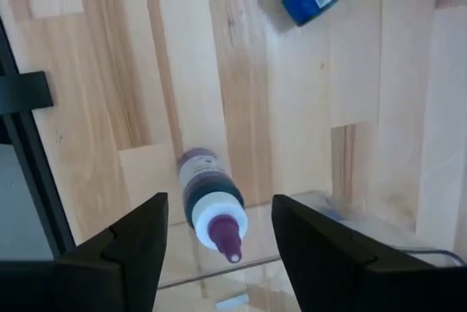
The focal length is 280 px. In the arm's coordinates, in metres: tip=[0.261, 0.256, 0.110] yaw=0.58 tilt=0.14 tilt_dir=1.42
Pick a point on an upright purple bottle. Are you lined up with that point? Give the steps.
Upright purple bottle: pixel (210, 208)
Going straight down, the gripper lands at: (193, 141)
Gap right in the picture ~ 0.000 m
Gap up in the picture ~ -0.015 m
Picture right, in the arm's axes = (cos(yaw), sin(yaw)) = (cos(0.58), sin(0.58)) = (0.836, 0.548)
Picture up, in the arm's axes = (-sin(yaw), cos(yaw)) = (-0.548, 0.836)
Move = gap right * picture right + gap up * picture up = 0.000 * (0.836, 0.548) + (-0.015) * (-0.548, 0.836) = (0.008, -0.013) m
Target = tip + move = (0.261, 0.256) + (0.008, -0.013) = (0.269, 0.243) m
Length of the move = sqrt(0.008**2 + (-0.013)**2) = 0.015 m
Lined up (within 0.02 m)? 0.015 < 0.02, so yes
